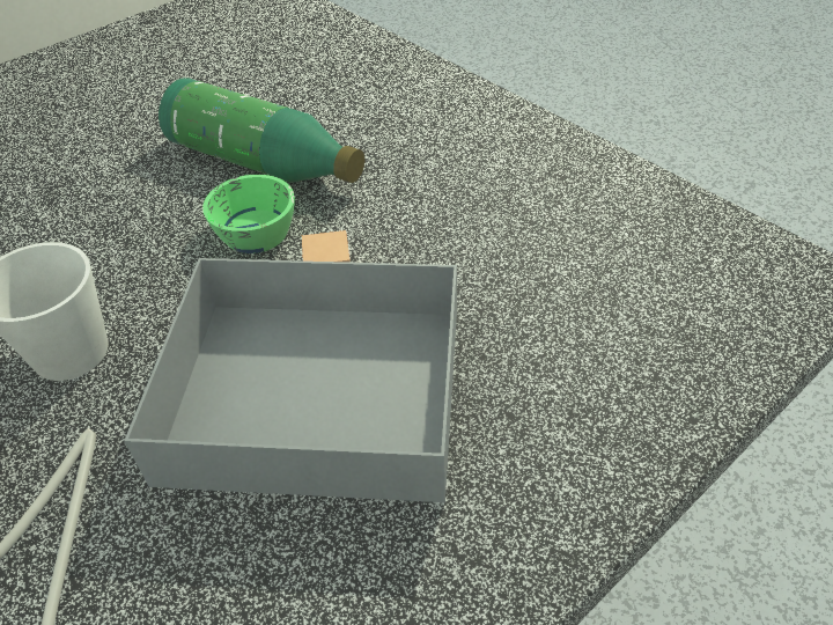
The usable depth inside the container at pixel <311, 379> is 2.0 inches.
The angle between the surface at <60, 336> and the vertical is 9°.
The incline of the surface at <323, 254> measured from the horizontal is 0°.
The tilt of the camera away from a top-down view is 44°.
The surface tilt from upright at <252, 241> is 17°.
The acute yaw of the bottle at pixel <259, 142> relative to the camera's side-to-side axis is 30°.
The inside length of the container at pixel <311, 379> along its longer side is 7.3 inches.
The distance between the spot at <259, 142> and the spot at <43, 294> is 8.7 inches.
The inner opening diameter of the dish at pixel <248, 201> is 2.7 inches.
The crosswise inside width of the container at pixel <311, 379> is 6.2 inches.
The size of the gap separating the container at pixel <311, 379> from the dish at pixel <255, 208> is 2.1 inches.
